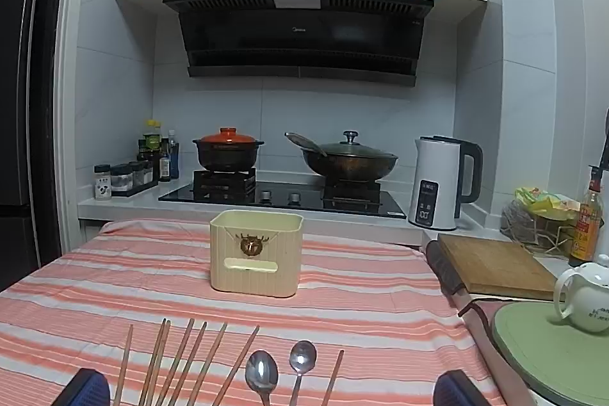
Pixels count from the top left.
Query: If a text caption were centered exactly between the white teapot and the kettle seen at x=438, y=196, on which side of the caption would the kettle be: left or right?
Result: left
Query: If someone looks at a mirrored copy of this photo, which side, left or right, should they search for the white teapot?
Result: left
Query: If the photo were rotated 90 degrees clockwise, which would be further right: the white teapot or the kettle?
Result: the kettle
Query: Moving the wooden board seen at x=502, y=269 away from the photo's centre by pushing: which side is the pusher on, right or left?
Result: left
